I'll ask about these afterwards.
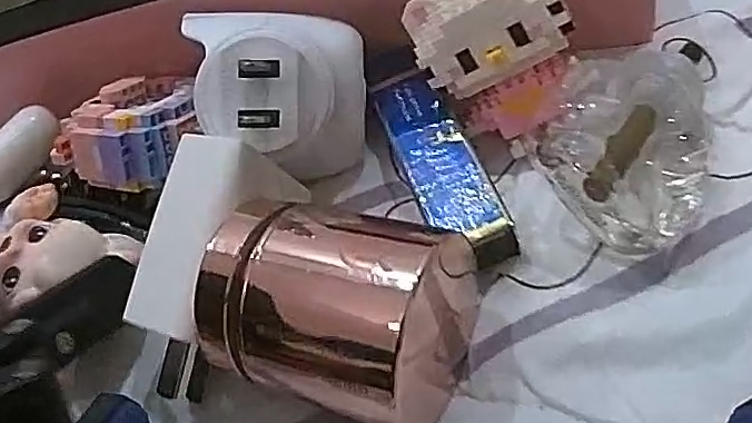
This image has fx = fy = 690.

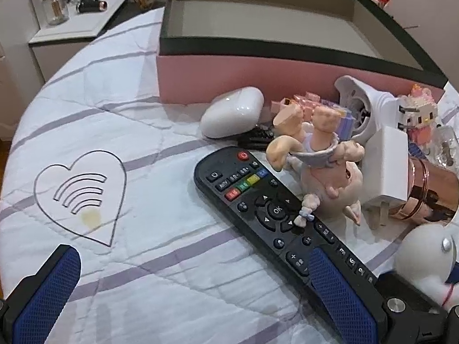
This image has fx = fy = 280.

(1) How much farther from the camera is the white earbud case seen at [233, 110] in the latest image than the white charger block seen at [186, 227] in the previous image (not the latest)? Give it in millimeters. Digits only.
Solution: 23
